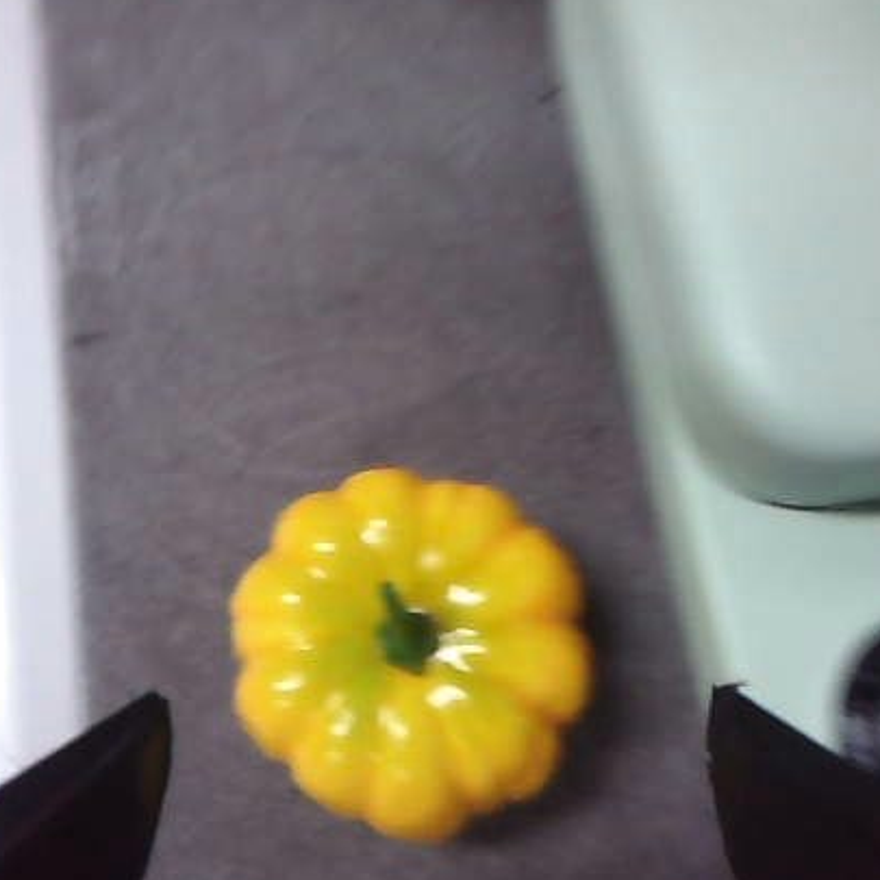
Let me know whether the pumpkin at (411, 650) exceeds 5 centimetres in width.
Yes
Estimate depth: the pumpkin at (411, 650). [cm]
I'd estimate 20.0 centimetres.
